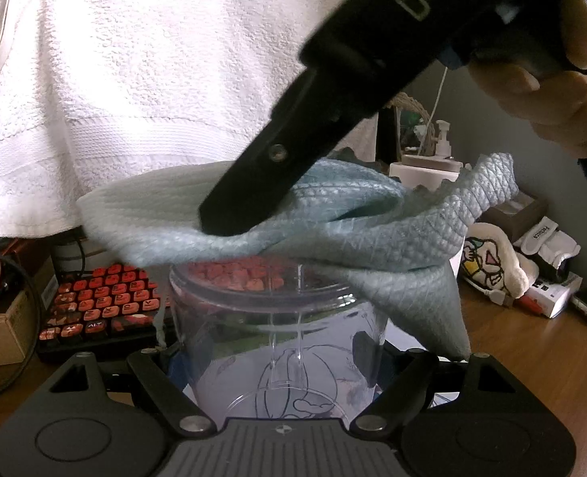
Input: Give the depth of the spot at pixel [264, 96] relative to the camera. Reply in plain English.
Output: Looks like 342mm.
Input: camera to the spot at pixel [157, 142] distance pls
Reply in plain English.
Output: Close to 272mm.
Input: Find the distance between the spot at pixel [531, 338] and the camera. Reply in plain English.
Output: Depth: 208mm.
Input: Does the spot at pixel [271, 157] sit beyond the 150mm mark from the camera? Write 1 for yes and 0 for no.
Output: 0
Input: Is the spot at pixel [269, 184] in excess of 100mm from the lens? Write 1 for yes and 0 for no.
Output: 0
